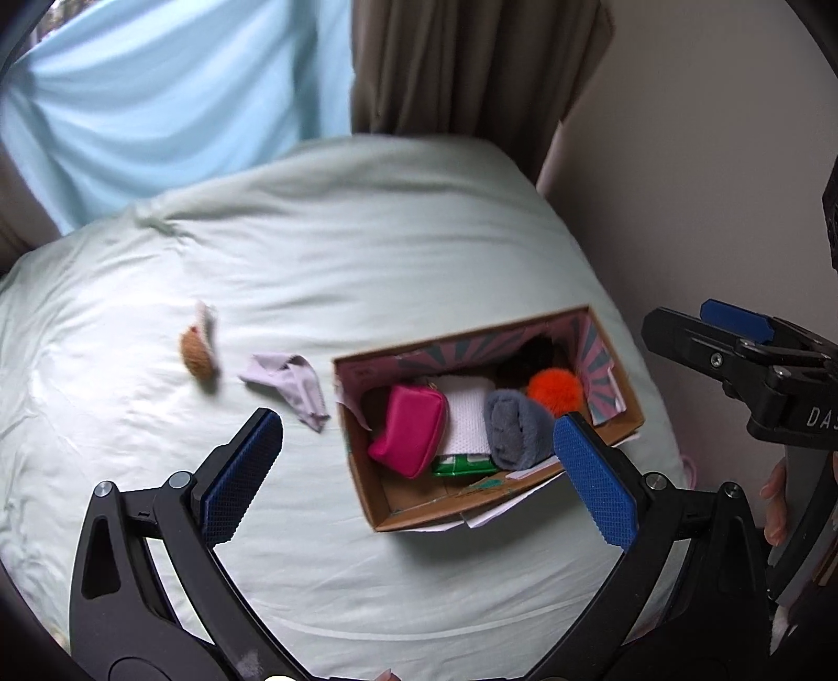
what's the real distance the orange pompom @ (x=557, y=388) to the lilac cloth @ (x=286, y=372)
Answer:
334 millimeters
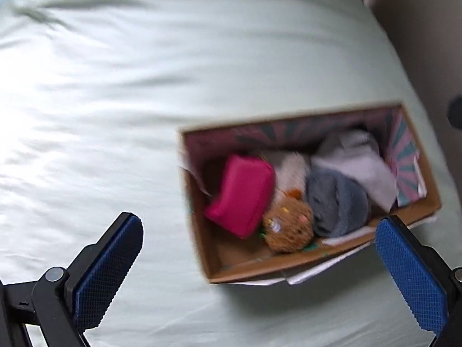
what's the real distance the small brown plush @ (x=288, y=220) to the grey cloth @ (x=339, y=202)
Answer:
66 millimeters
